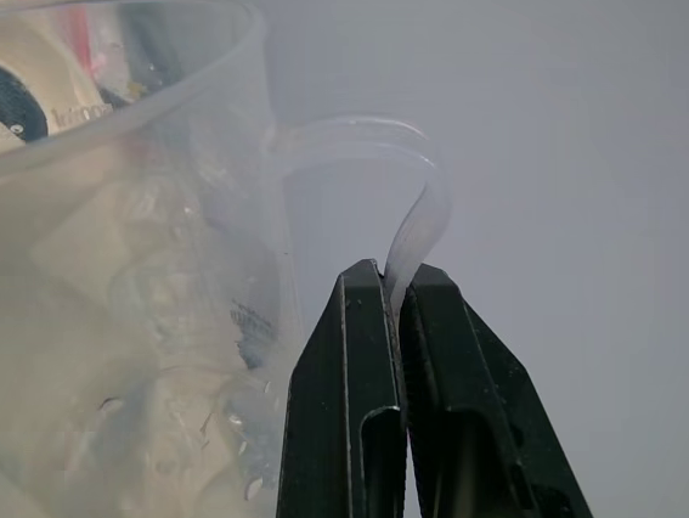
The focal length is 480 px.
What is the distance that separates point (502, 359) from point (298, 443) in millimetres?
31

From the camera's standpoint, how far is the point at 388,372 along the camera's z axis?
0.215 ft

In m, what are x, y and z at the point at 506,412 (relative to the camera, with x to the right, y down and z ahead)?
(0.021, 0.020, 0.062)

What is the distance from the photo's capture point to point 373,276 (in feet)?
0.272

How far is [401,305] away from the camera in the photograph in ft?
0.263

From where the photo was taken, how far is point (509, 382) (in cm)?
6.6

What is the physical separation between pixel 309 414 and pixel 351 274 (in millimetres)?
28

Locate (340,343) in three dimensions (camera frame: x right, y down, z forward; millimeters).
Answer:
(-1, 12, 70)

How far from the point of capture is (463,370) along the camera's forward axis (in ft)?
0.216

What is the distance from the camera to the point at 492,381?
2.57 inches

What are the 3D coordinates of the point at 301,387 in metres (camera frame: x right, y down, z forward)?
(-0.006, 0.018, 0.066)

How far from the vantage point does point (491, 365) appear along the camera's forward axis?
0.221 ft

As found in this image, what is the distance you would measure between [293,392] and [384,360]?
0.044ft

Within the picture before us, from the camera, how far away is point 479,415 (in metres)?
0.061

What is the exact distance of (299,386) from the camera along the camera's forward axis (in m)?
0.066
